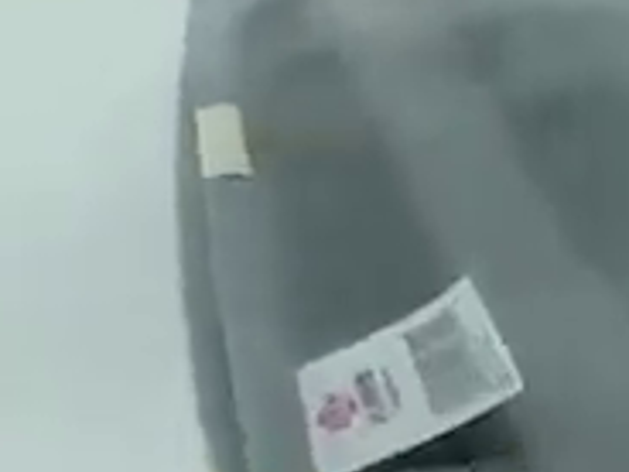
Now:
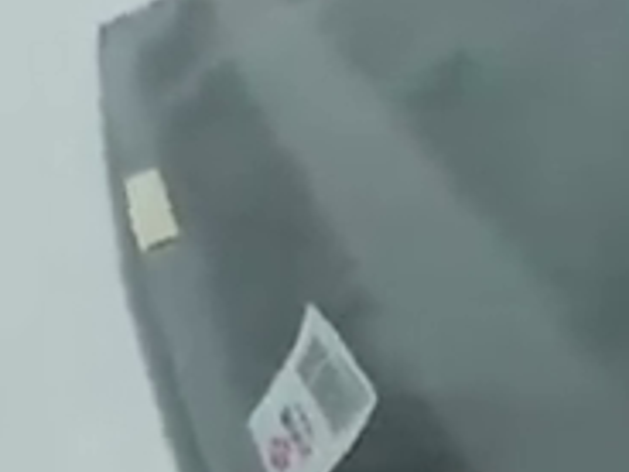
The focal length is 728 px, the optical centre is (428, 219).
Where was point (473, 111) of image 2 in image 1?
[575, 147]
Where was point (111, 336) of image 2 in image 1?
[153, 262]
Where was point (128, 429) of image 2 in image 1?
[152, 358]
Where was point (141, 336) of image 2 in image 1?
[189, 270]
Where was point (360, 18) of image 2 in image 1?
[469, 40]
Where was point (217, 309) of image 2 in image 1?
[280, 263]
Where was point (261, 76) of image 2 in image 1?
[362, 64]
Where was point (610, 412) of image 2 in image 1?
out of view
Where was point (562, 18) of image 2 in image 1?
out of view
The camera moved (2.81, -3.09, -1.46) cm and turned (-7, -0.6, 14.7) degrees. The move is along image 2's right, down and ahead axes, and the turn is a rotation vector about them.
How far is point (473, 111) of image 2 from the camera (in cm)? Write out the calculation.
Match in image 1: (575, 147)
Lens distortion: small
Without the rotation = (575, 147) rotated by (7, 0.6, -14.7) degrees = (551, 19)
Parallax in y = 19 - 111 = -92 px
Pixels from centre = 19 - 219 = -200 px
Depth = (focal length × move down - pixels from centre × move ahead) / parallax = (728 × (-3.09) - (-200) × (-1.46)) / (-92) = (-2249.52 - 292) / (-92) = -2541.52 / (-92) = 27.6 cm
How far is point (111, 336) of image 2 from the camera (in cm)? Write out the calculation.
Match in image 1: (153, 262)
Lens distortion: too large to triangulate
Estimated depth ≈ 22.1 cm
